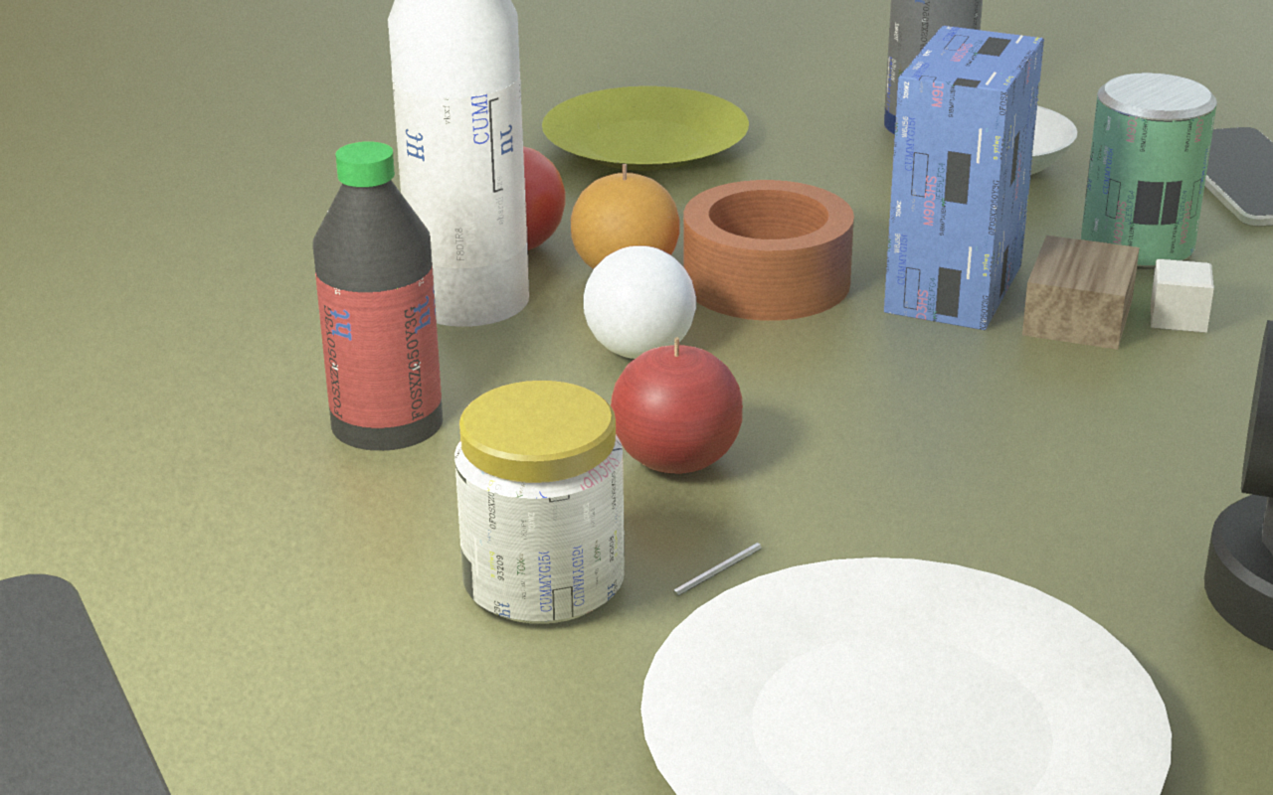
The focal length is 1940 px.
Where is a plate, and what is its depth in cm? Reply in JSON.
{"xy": [645, 126], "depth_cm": 146.9}
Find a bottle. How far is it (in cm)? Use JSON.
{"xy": [377, 308], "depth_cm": 102.7}
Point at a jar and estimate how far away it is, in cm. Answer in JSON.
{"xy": [540, 501], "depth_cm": 88.9}
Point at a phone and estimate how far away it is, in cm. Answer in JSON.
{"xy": [1242, 174], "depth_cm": 137.1}
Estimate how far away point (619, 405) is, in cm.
102.6
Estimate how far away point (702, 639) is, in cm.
89.8
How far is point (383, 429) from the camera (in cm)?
106.4
